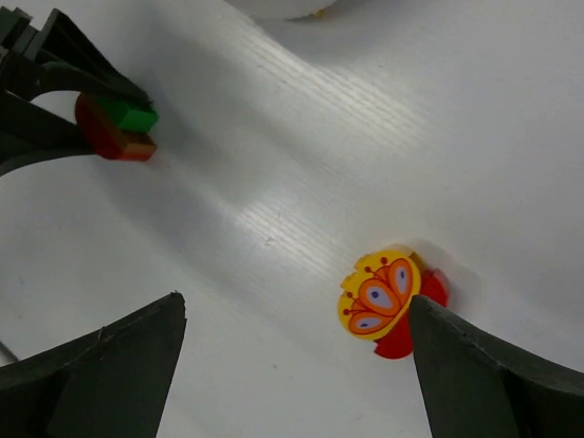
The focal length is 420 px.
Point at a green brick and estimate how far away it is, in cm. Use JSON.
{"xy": [130, 119], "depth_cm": 32.0}
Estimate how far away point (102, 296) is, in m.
0.388
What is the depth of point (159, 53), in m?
0.332
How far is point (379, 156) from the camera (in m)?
0.282
